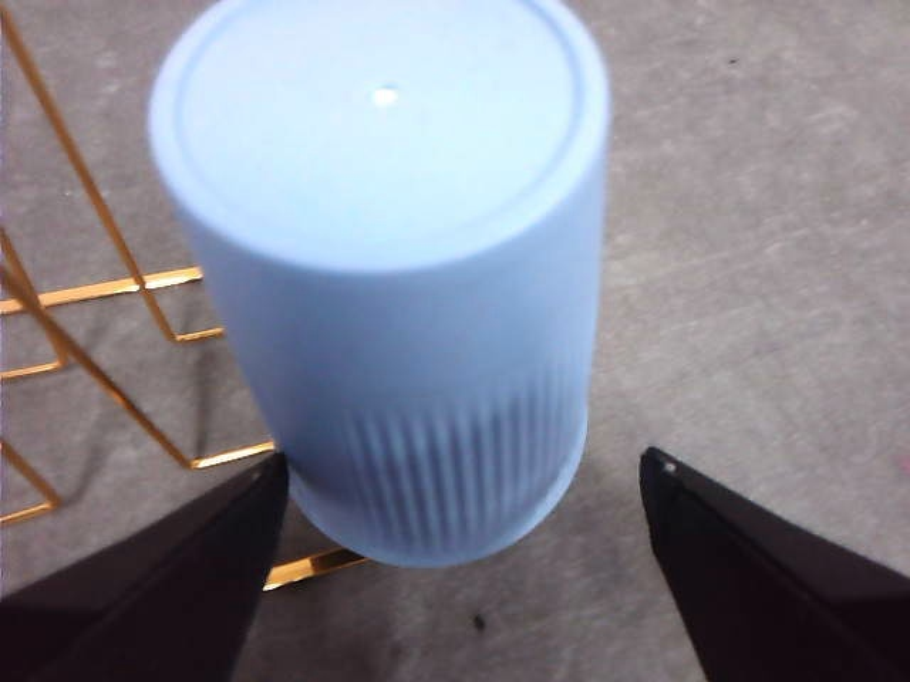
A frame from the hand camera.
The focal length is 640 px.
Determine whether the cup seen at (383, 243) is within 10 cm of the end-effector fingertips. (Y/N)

Y

